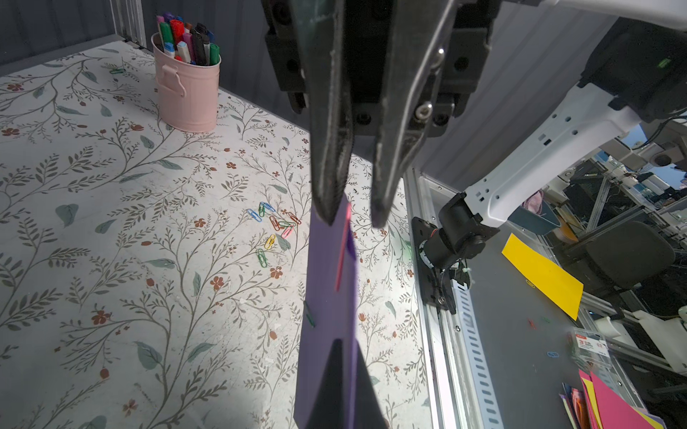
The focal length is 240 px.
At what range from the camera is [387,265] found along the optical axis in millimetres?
448

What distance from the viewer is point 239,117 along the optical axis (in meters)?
0.522

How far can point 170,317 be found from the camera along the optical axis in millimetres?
263

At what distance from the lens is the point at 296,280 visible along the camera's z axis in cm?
35.3

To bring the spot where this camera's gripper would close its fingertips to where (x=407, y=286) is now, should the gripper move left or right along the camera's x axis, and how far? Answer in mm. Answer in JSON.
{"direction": "right", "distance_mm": 116}

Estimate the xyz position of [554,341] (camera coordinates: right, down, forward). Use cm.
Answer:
(45.4, 25.7, 51.6)

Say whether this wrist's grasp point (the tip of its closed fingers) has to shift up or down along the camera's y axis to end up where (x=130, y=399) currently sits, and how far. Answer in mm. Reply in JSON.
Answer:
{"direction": "down", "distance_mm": 106}

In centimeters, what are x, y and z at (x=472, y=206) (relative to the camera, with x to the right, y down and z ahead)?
(21.7, -1.2, 40.4)

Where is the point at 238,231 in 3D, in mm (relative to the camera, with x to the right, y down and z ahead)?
(-156, 24, 361)

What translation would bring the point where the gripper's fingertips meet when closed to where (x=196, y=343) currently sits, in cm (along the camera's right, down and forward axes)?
(-15.8, 8.0, 16.5)

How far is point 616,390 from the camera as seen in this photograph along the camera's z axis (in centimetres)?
50.6

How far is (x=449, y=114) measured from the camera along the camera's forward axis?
128 millimetres

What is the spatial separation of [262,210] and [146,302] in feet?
0.611

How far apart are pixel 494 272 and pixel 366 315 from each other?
0.394 m

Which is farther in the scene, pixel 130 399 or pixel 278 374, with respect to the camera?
pixel 278 374

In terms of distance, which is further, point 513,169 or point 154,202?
point 513,169

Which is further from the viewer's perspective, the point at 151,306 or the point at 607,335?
the point at 607,335

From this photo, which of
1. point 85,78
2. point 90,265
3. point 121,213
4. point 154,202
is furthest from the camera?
point 85,78

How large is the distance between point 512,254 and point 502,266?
0.078 m

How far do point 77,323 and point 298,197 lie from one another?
0.307 m

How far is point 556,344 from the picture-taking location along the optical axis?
512 mm

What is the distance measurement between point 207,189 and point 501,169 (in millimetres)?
461

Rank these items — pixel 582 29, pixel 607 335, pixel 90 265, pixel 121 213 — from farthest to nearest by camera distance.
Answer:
pixel 607 335, pixel 582 29, pixel 121 213, pixel 90 265

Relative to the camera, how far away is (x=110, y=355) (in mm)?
227

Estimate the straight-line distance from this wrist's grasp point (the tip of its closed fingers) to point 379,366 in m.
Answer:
0.281

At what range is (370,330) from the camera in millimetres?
354

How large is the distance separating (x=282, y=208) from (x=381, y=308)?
22.8cm
